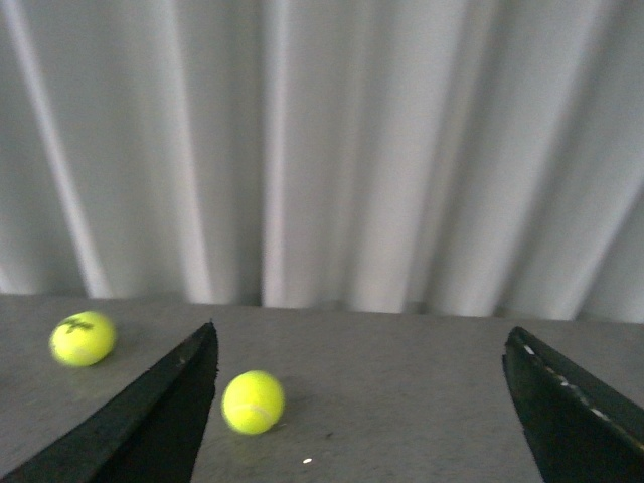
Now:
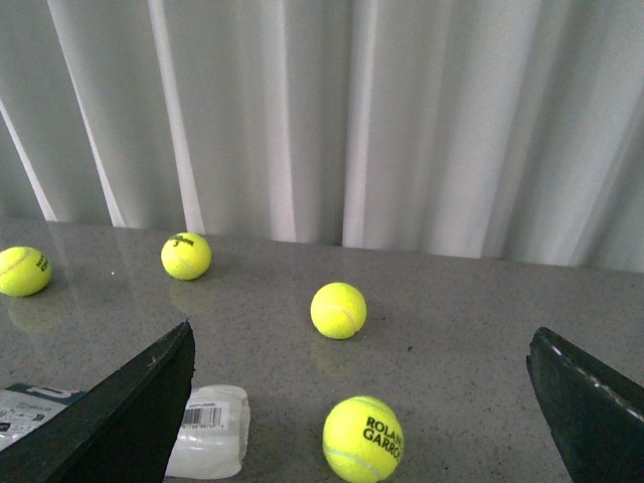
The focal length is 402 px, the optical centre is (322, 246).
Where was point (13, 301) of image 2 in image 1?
out of view
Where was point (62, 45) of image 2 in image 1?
out of view
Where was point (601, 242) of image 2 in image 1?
[511, 291]
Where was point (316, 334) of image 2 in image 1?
[231, 428]
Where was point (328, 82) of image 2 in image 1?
[239, 145]
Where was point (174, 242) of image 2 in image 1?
[68, 327]
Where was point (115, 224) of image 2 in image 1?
[3, 291]
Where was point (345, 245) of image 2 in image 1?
[266, 303]
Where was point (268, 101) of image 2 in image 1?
[173, 165]
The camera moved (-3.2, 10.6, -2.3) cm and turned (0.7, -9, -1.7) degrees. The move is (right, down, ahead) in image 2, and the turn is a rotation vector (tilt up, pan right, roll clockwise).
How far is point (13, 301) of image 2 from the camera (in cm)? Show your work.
Same point in image 1: out of view, so can't triangulate
Depth by eye: about 54.6 cm
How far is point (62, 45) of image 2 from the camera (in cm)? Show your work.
Same point in image 1: out of view, so can't triangulate
Depth by eye: about 54.6 cm
